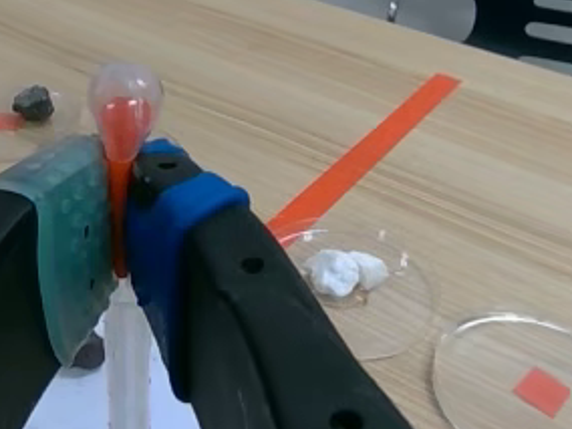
Question: Depth to pixel [361, 152], please.
Answer: 20.0 in

Question: Tell me the distance between the camera and pixel [152, 258].
Answer: 4.3 in

Question: Determine the additional camera distance of pixel [349, 156] over pixel [468, 319].
Answer: 4.1 in

Question: Is pixel [550, 274] nearer to the camera than pixel [204, 333], or the other way round?
Answer: pixel [204, 333]

Question: Report the depth value at pixel [436, 7].
Answer: 51.1 in

